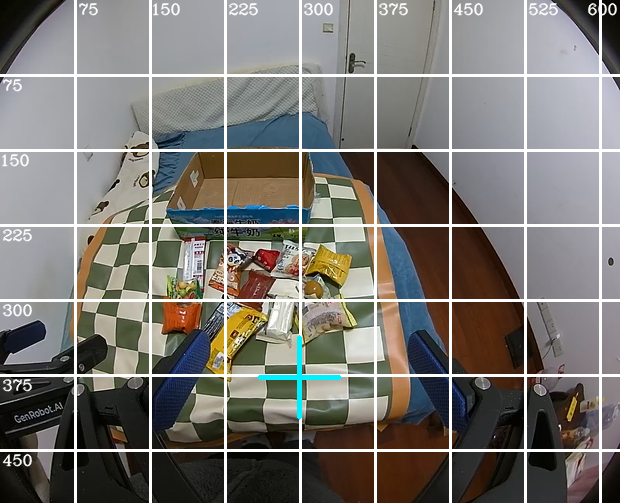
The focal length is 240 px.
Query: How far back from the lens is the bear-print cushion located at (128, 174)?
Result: 1.18 meters
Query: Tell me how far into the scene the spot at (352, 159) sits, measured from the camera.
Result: 2.10 meters
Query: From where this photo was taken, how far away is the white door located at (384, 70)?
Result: 1.49 meters
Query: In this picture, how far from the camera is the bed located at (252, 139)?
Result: 1.46 meters
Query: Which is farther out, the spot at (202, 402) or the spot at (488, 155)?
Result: the spot at (488, 155)
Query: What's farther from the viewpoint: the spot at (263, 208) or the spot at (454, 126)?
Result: the spot at (454, 126)
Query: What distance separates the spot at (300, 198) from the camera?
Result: 0.66 meters
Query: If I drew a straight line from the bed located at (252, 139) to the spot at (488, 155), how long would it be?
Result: 1.73 meters
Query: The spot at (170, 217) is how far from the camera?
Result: 0.50 meters
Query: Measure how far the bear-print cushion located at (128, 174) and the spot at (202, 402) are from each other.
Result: 1.53 meters
